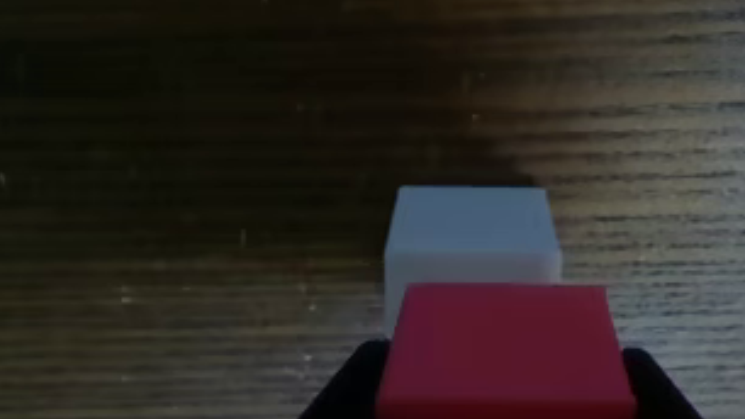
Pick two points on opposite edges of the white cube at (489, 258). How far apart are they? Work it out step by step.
Real size ≈ 2.6 cm
Opposite edges: (385, 258), (561, 258)
Apparent size = 561 - 385 = 176 px
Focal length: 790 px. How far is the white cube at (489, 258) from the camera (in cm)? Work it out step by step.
Depth = focal length × real size / apparent size = 790 × 2.6 / 176 = 11.7 cm
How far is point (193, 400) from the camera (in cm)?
14.7
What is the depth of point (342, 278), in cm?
14.3
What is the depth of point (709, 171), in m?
0.14
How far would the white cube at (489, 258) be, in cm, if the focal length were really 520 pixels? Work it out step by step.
Depth = focal length × real size / apparent size = 520 × 2.6 / 176 = 7.7 cm
